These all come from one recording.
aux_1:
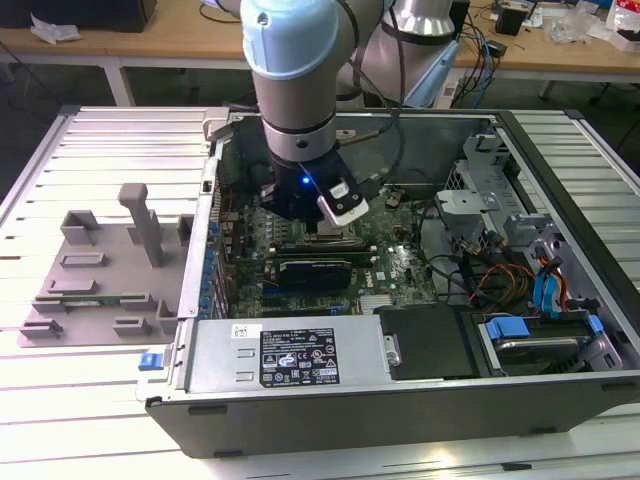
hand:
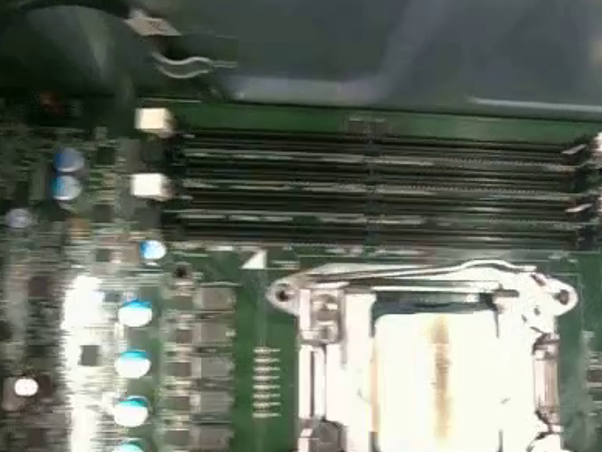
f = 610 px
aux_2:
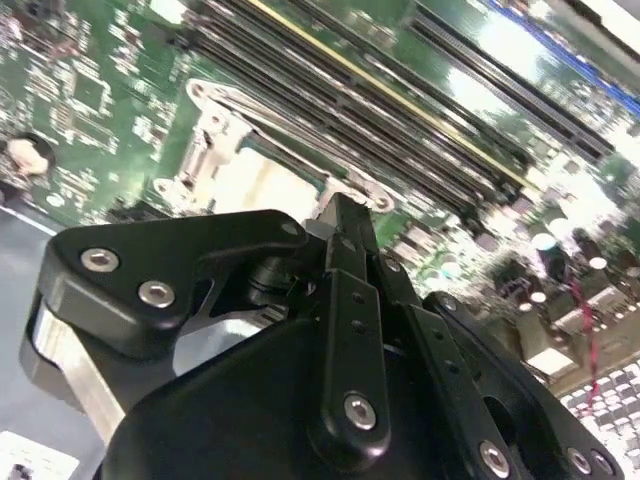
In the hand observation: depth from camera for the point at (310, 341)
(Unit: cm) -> About 19.2 centimeters.
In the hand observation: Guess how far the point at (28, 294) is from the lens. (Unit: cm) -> About 19.0 centimeters.
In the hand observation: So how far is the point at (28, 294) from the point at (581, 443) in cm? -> About 18.5 centimeters.
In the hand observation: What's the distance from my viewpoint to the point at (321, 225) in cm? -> About 20.2 centimeters.
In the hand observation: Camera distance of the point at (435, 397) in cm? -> About 18.9 centimeters.
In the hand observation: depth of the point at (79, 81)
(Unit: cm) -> About 19.4 centimeters.
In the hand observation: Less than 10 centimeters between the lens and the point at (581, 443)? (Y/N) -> N.
